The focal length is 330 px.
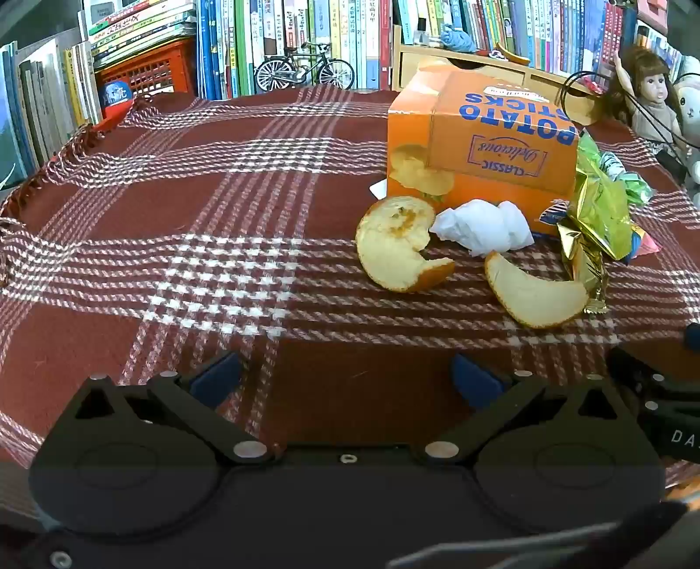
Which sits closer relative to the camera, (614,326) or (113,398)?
(113,398)

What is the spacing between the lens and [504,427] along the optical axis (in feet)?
0.207

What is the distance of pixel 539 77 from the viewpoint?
45.5 cm

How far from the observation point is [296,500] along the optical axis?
0.044m

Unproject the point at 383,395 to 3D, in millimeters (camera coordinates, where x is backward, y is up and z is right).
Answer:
(-140, -54, 16)

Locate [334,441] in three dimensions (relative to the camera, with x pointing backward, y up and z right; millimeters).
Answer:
(-125, -70, -6)

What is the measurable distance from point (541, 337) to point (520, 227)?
0.070 m

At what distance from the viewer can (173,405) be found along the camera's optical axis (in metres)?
0.069

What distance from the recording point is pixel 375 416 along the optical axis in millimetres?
134

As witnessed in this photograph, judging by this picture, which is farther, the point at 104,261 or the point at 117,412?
the point at 104,261

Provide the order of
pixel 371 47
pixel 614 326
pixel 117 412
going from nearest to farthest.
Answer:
1. pixel 117 412
2. pixel 614 326
3. pixel 371 47

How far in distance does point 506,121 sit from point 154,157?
358 mm

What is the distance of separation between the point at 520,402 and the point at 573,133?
0.483ft

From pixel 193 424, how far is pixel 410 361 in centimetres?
11.0

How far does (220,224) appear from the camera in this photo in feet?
0.728

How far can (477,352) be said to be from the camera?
0.154 m

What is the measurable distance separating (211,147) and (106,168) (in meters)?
0.150

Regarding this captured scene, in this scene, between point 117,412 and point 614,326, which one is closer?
point 117,412

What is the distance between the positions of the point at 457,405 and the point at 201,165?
0.300 meters

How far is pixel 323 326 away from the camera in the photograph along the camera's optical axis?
0.541 feet

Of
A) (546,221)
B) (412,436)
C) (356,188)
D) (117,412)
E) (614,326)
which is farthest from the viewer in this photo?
(356,188)

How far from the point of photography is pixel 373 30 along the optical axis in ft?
1.497

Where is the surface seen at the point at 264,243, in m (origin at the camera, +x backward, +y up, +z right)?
(-0.207, 0.021, -0.055)
